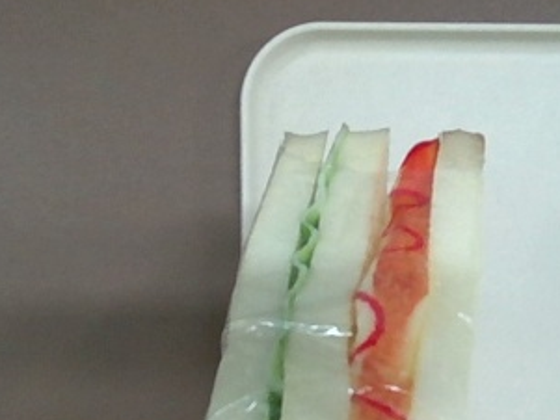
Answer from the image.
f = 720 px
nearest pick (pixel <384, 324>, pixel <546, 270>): Pixel <384, 324>
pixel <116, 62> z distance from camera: 34 cm
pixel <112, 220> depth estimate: 34 cm
